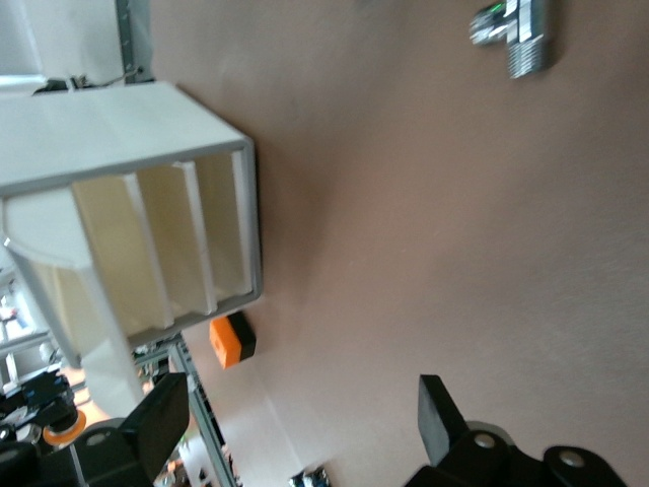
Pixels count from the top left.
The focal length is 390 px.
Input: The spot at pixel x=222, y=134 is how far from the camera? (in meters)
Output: ~0.510 meters
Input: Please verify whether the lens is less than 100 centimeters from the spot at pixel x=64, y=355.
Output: yes
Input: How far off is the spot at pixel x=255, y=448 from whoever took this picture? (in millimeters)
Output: ~1054 millimeters
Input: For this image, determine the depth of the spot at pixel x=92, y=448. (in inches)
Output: ~3.9 inches
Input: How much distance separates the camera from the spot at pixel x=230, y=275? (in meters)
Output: ~0.648 meters
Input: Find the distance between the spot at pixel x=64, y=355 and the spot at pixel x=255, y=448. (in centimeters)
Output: ~68.2 centimeters
